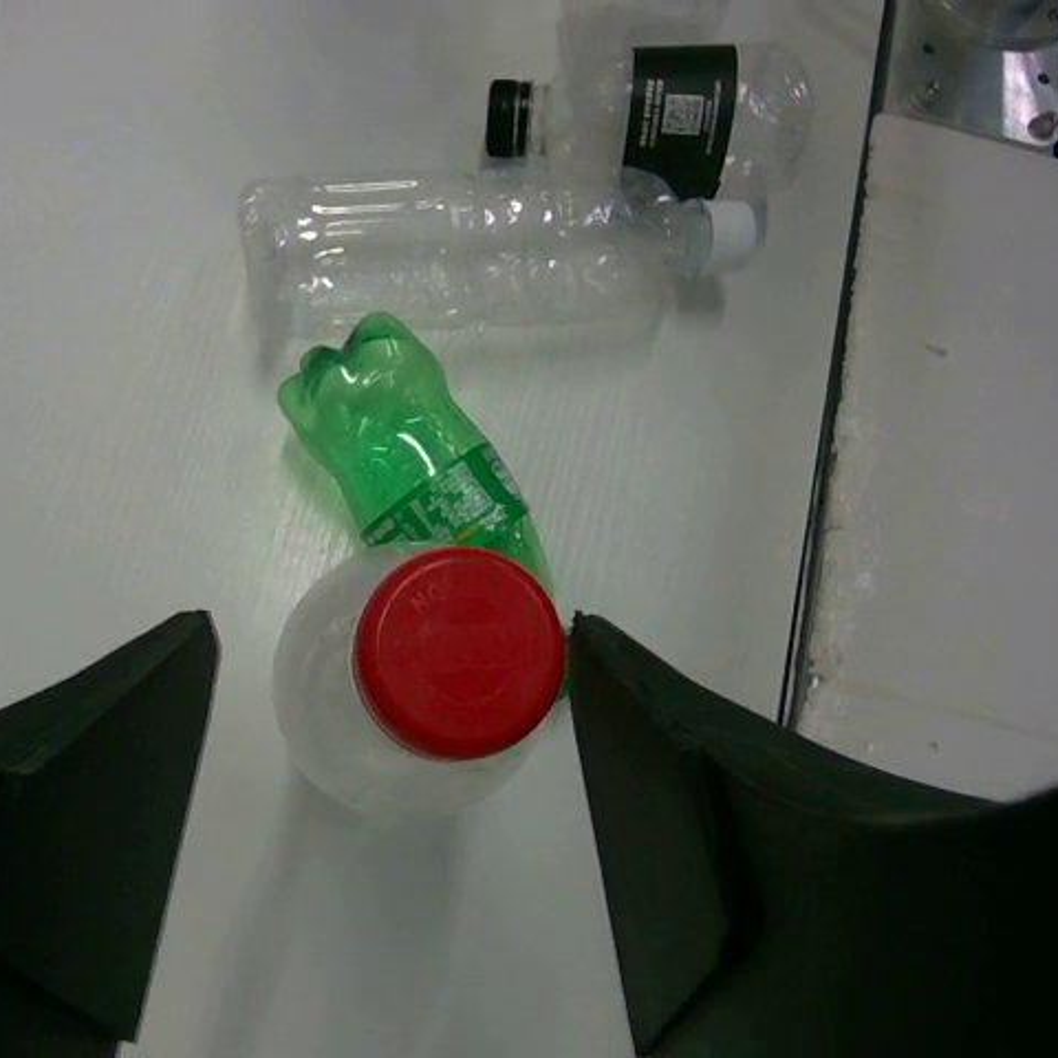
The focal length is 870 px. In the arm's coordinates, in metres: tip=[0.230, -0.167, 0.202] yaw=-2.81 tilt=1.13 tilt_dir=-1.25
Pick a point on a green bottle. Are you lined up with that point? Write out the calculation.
Green bottle: at (366, 406)
Spot straight below the gripper: (383, 638)
Offset right in the image ≈ -0.009 m
Offset up in the image ≈ 0.103 m
Image right, in the arm's axes = (cos(yaw), sin(yaw)) = (cos(-2.81), sin(-2.81)) = (-0.946, -0.326)
Image up, in the arm's axes = (-sin(yaw), cos(yaw)) = (0.326, -0.946)
Move = offset right * image right + offset up * image up = -0.009 * (-0.946, -0.326) + 0.103 * (0.326, -0.946) = (0.042, -0.095) m
New position = tip + move = (0.230, -0.167) + (0.042, -0.095) = (0.272, -0.262) m
Length of the move = sqrt(0.042^2 + (-0.095)^2) = 0.104 m
Lined up (within 0.02 m)? 0.104 >= 0.02, so no
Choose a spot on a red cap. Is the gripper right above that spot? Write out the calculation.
Red cap: at (461, 644)
Spot straight below the gripper: (383, 638)
Offset right in the image ≈ 0.012 m
Offset up in the image ≈ -0.004 m
Image right, in the arm's axes = (cos(yaw), sin(yaw)) = (cos(-2.81), sin(-2.81)) = (-0.946, -0.326)
Image up, in the arm's axes = (-sin(yaw), cos(yaw)) = (0.326, -0.946)
Move = offset right * image right + offset up * image up = 0.012 * (-0.946, -0.326) + (-0.004) * (0.326, -0.946) = (-0.013, 0.000) m
New position = tip + move = (0.230, -0.167) + (-0.013, 0.000) = (0.217, -0.167) m
Length of the move = sqrt((-0.013)^2 + 0.000^2) = 0.013 m
Lined up (within 0.02 m)? 0.013 < 0.02, so yes
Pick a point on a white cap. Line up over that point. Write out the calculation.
White cap: at (735, 225)
Spot straight below the gripper: (383, 638)
Offset right in the image ≈ 0.143 m
Offset up in the image ≈ 0.192 m
Image right, in the arm's axes = (cos(yaw), sin(yaw)) = (cos(-2.81), sin(-2.81)) = (-0.946, -0.326)
Image up, in the arm's axes = (-sin(yaw), cos(yaw)) = (0.326, -0.946)
Move = offset right * image right + offset up * image up = 0.143 * (-0.946, -0.326) + 0.192 * (0.326, -0.946) = (-0.073, -0.228) m
New position = tip + move = (0.230, -0.167) + (-0.073, -0.228) = (0.157, -0.395) m
Length of the move = sqrt((-0.073)^2 + (-0.228)^2) = 0.239 m
Lined up already (within 0.02 m)? 0.239 >= 0.02, so no
